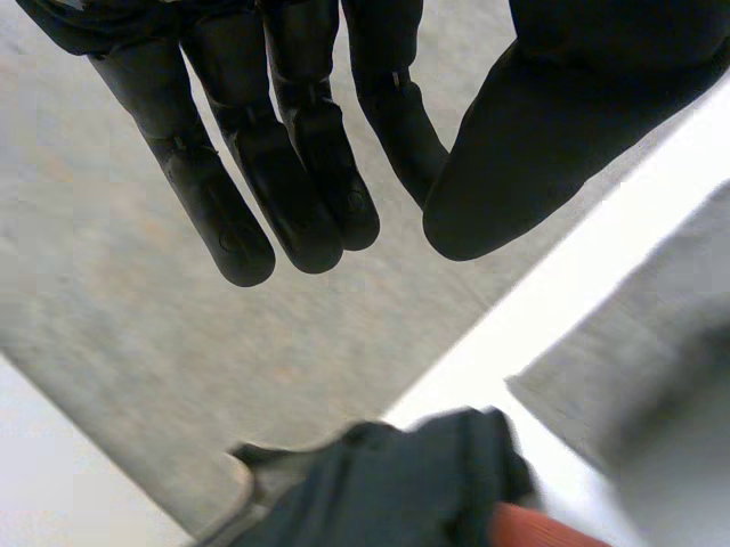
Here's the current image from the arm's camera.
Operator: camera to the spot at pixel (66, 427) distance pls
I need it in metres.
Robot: 0.613
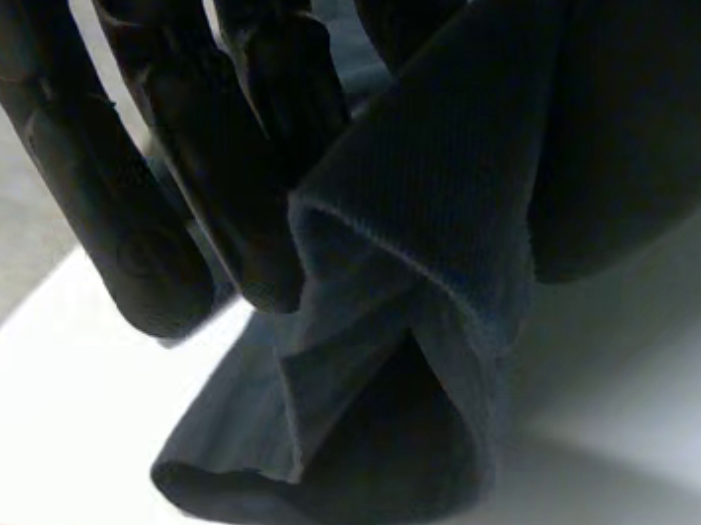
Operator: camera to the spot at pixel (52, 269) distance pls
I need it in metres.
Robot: 0.679
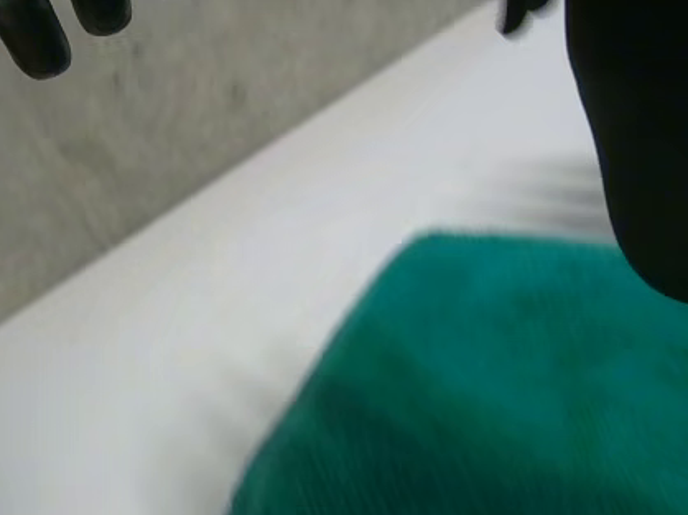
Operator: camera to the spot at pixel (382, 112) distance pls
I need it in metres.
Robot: 0.668
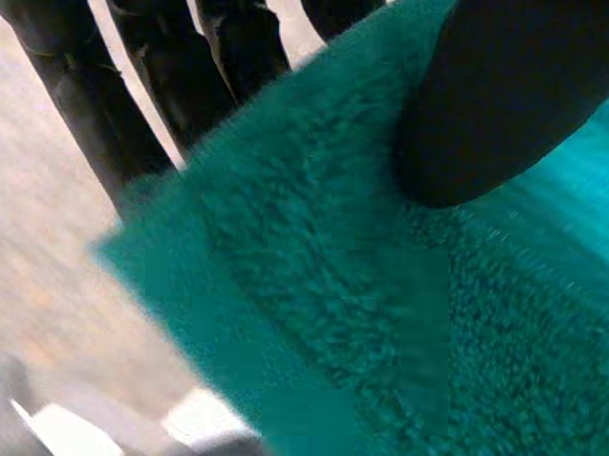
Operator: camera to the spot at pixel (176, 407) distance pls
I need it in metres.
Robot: 0.620
